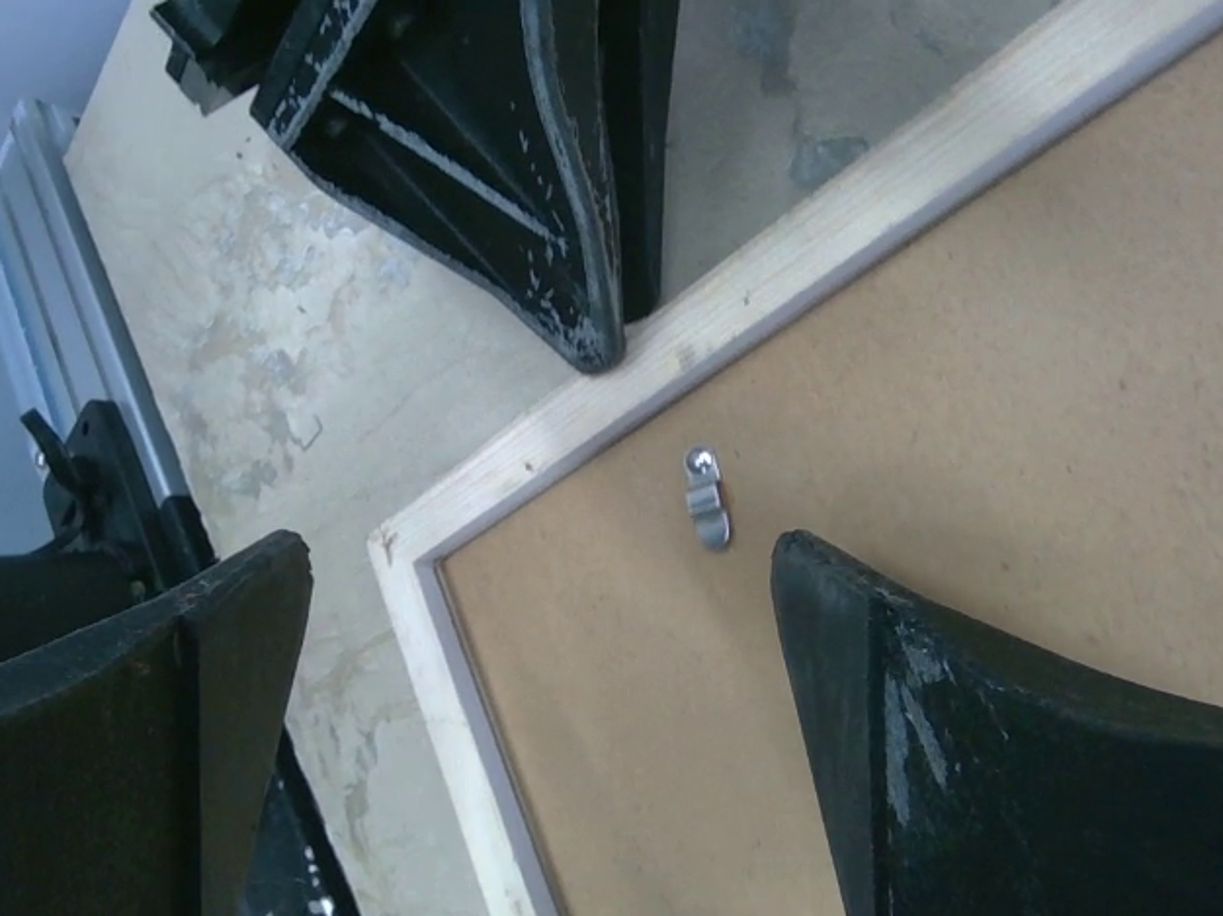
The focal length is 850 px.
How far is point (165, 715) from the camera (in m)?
0.09
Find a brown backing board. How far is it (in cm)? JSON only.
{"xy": [1048, 418], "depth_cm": 14.5}
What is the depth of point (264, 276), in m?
0.31
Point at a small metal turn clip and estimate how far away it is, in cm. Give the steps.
Position in the image: (708, 510)
Opposite edges: (695, 448), (716, 550)
Apparent size = sqrt((716 - 695)^2 + (550 - 448)^2) = 104 px
Physical size: about 2.2 cm
Distance = focal length * physical size / apparent size = 850 * 2.2 / 104 = 18.0 cm
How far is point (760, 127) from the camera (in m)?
0.19
